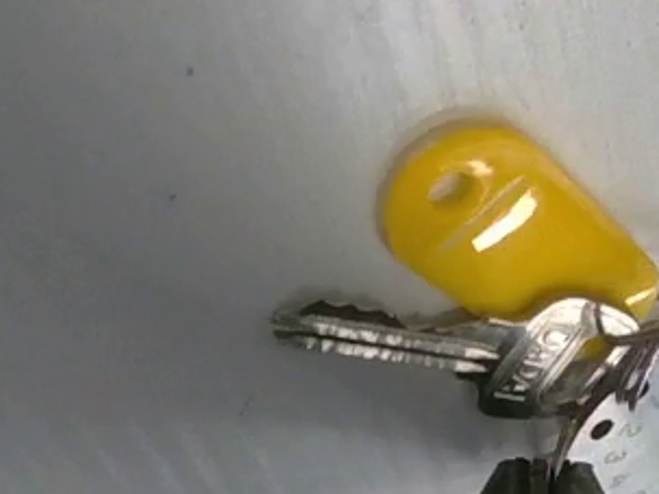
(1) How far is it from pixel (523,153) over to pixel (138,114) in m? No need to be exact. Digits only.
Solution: 0.04
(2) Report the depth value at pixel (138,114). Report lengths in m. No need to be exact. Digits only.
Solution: 0.10
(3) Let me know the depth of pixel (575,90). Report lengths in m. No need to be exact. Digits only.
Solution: 0.11
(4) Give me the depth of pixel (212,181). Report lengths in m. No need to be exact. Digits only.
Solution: 0.10
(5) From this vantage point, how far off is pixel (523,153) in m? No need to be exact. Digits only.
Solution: 0.11
